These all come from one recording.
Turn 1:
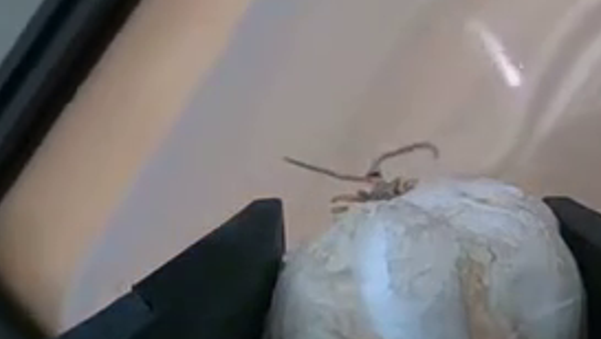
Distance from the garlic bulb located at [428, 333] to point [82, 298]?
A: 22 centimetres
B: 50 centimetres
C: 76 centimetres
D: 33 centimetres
A
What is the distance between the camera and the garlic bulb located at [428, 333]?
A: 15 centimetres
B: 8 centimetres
B
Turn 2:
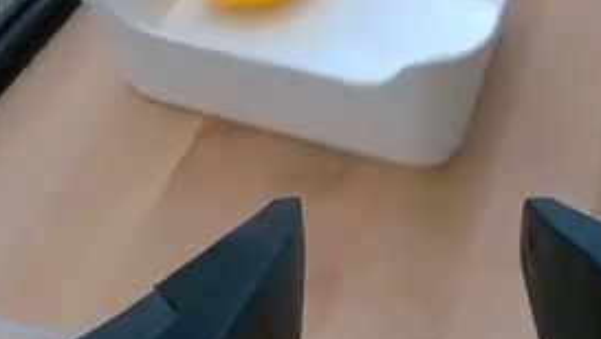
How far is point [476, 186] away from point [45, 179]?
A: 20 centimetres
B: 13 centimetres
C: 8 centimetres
A
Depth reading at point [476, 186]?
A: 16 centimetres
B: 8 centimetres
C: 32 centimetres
C
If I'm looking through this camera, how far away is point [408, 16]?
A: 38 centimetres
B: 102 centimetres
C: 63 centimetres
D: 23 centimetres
A
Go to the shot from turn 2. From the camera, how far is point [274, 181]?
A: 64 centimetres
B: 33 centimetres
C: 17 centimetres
B
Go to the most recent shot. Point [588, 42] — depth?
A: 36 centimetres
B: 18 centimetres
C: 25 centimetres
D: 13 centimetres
A
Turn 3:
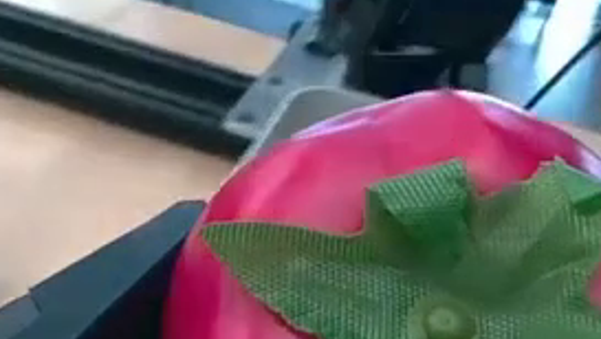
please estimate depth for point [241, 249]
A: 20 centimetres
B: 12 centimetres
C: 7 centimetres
C
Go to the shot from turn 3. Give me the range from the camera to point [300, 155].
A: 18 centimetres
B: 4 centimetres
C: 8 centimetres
C
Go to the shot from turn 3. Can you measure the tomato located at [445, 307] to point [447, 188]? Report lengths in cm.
1 centimetre.
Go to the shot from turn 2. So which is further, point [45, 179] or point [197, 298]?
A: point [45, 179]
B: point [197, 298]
A
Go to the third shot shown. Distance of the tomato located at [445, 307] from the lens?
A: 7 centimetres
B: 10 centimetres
A
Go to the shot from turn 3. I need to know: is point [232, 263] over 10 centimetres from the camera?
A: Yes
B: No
B
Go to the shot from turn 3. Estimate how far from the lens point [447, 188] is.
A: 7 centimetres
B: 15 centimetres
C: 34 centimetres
A
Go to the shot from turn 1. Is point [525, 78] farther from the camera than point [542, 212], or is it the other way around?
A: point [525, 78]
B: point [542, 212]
A
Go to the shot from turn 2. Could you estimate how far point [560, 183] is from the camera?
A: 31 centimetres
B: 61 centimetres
A
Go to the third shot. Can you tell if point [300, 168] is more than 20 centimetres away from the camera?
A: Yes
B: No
B
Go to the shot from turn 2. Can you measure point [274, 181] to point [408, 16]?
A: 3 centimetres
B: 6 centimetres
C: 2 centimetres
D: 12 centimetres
D
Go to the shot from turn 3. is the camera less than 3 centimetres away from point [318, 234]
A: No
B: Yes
A
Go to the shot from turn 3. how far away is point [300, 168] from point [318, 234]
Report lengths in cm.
1 centimetre.
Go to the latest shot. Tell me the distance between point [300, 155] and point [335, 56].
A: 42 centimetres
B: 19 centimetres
A
